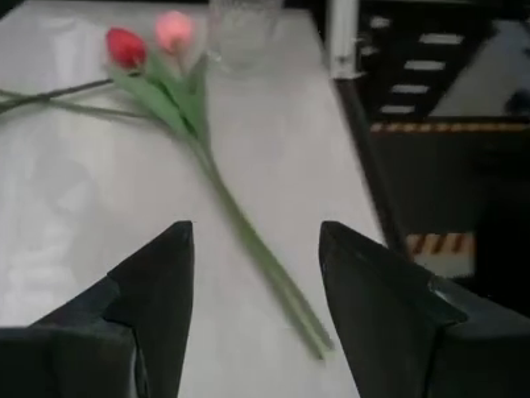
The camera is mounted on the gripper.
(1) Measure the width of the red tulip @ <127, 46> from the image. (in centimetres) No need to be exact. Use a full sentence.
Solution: The breadth of the red tulip @ <127, 46> is about 3cm.
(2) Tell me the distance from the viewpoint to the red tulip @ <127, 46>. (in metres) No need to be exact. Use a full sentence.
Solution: The depth of the red tulip @ <127, 46> is 0.39m.
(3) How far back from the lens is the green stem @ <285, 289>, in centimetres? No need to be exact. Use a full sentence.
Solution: The z-distance from the camera to the green stem @ <285, 289> is 29cm.
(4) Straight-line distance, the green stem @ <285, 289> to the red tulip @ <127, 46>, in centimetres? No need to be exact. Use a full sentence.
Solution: The red tulip @ <127, 46> lies at a distance from the green stem @ <285, 289> of about 25cm.
